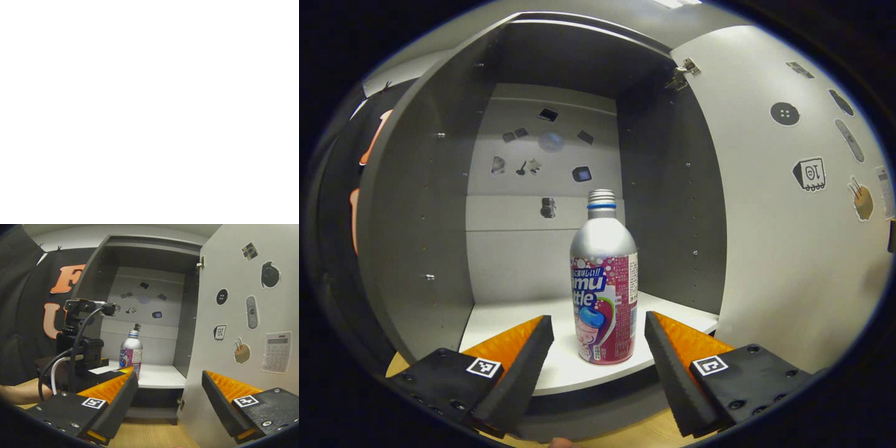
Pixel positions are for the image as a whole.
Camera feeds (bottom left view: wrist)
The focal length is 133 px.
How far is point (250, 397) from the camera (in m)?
0.064
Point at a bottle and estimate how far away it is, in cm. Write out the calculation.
Position in the image: (131, 353)
Edge pixels: (120, 349), (142, 351)
Span in the image = √((142 − 120)² + (351 − 349)²) = 22 px
Physical span ≈ 6.9 cm
Depth = focal length × physical span / span in the image = 133 × 6.9 / 22 = 41.7 cm
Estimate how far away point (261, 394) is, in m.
0.062
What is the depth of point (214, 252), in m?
0.315
